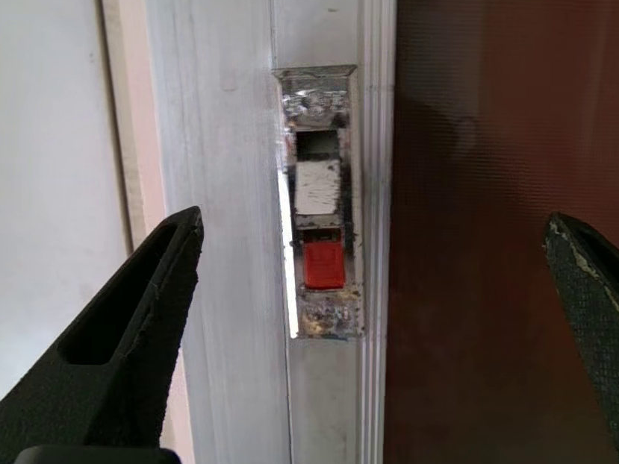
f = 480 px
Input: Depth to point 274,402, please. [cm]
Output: Its depth is about 19.1 centimetres.
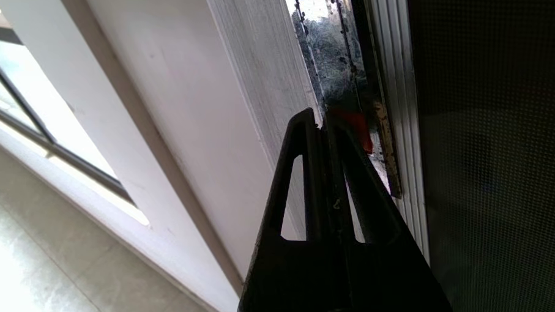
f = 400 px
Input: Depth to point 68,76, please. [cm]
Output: Its depth is about 93.7 centimetres.
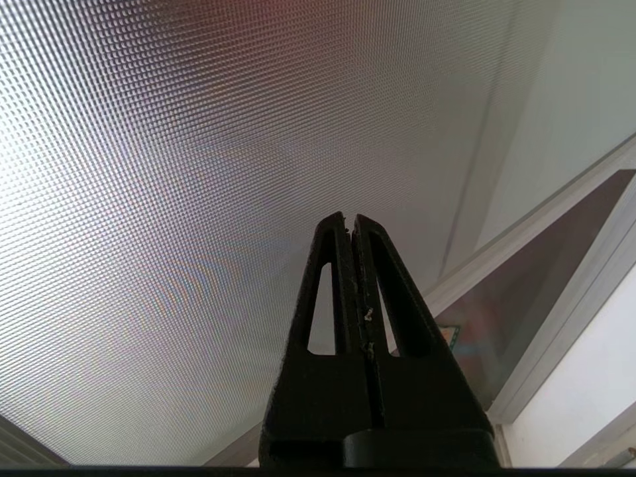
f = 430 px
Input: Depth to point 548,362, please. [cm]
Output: Its depth is about 76.2 centimetres.
